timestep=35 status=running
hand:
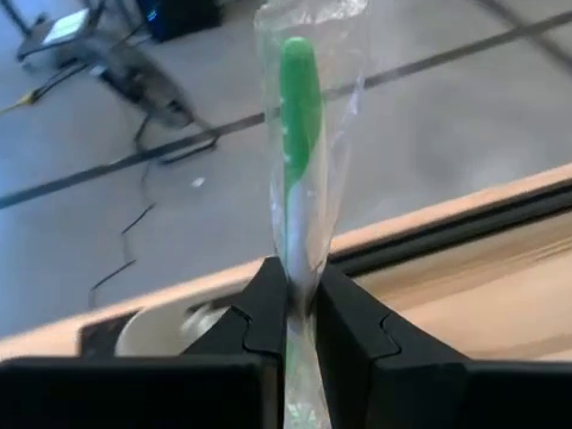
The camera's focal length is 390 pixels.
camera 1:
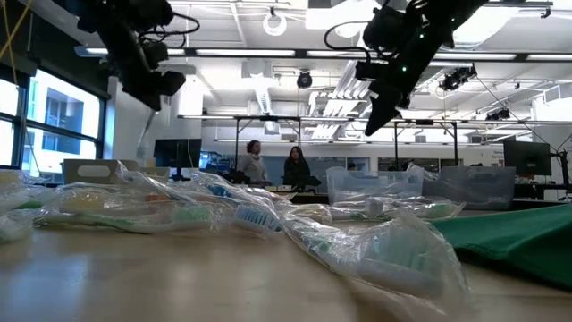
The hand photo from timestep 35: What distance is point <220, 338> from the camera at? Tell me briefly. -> Around 2.5 inches.
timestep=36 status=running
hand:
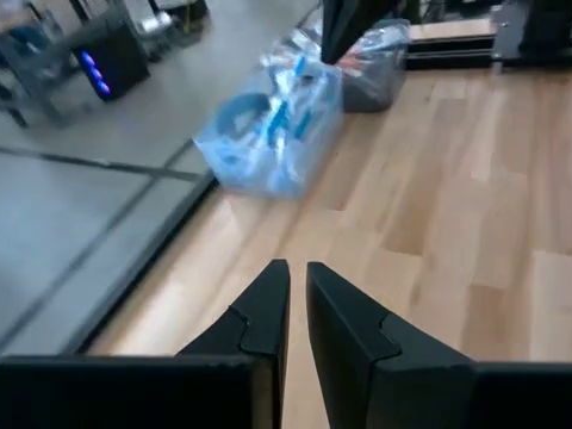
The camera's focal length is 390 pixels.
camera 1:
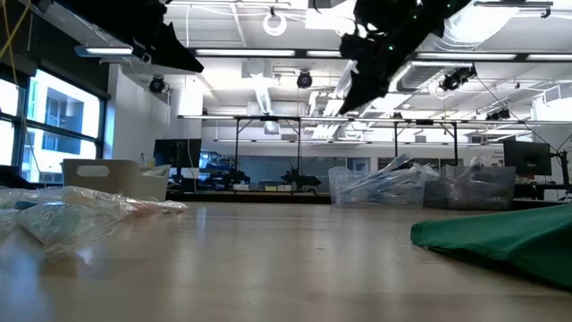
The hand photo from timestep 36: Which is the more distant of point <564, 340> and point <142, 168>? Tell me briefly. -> Point <142, 168>.
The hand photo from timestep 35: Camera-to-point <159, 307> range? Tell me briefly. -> It's roughly 10.0 inches from the lens.
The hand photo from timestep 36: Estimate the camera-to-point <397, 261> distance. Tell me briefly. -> I'd estimate 14.8 inches.
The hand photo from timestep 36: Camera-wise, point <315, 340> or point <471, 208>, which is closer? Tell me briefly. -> Pretty sure it's point <315, 340>.
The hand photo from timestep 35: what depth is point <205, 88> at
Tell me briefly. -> Depth: 82.3 inches.
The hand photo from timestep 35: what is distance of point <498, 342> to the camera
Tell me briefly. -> Maybe 11.0 inches.
